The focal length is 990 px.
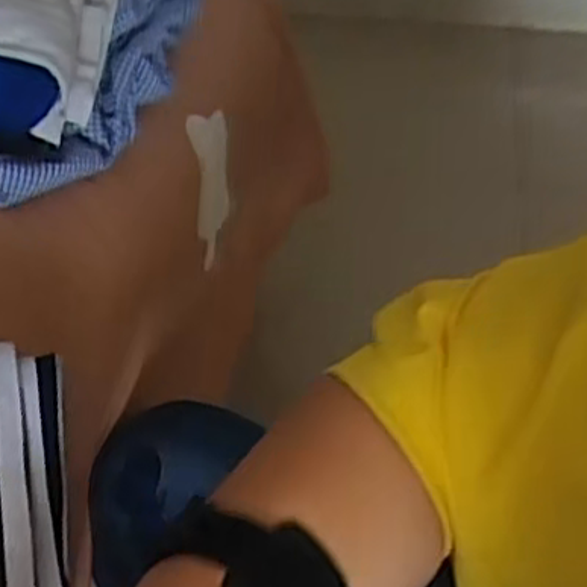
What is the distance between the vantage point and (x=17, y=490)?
0.389 meters

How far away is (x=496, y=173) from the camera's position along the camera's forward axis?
1.618 metres

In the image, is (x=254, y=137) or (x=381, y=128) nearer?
(x=254, y=137)

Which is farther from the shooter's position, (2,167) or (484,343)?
(2,167)

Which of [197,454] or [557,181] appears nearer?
[197,454]

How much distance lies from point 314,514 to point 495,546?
2.67 inches

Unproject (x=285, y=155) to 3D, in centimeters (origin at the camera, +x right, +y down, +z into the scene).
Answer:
(-0.9, -14.5, 104.5)

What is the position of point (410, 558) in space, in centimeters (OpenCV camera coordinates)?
(4.1, 9.4, 35.7)

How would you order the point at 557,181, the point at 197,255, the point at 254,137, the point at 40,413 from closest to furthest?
1. the point at 40,413
2. the point at 197,255
3. the point at 254,137
4. the point at 557,181

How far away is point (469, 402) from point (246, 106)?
66.7 cm

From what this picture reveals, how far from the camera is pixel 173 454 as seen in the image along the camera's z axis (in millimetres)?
516

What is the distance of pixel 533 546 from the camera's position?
1.120ft

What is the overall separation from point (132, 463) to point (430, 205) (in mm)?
1181

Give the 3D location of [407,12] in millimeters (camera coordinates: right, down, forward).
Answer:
(161, -403, 1448)

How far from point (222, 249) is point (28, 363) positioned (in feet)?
0.996

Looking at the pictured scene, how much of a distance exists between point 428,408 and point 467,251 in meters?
1.374

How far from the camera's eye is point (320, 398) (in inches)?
14.66

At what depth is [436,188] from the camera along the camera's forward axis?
63.49 inches

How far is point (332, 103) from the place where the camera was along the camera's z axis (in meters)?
1.498

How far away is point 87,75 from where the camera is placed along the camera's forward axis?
55.3 centimetres

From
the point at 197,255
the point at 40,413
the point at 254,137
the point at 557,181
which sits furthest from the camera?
the point at 557,181

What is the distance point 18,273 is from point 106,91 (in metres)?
0.126

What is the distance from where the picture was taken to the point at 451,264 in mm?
1713
